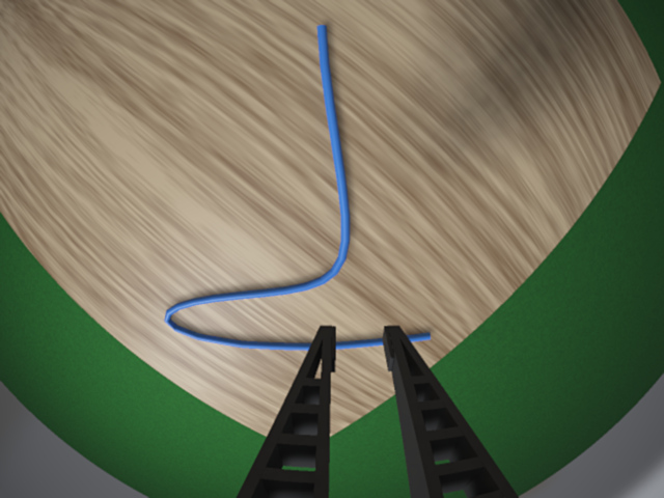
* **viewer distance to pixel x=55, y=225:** 17.5 cm
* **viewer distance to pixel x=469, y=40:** 13.5 cm
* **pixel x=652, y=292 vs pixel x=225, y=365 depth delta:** 109.6 cm
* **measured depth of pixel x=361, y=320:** 20.1 cm
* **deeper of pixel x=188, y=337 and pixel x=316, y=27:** pixel x=188, y=337
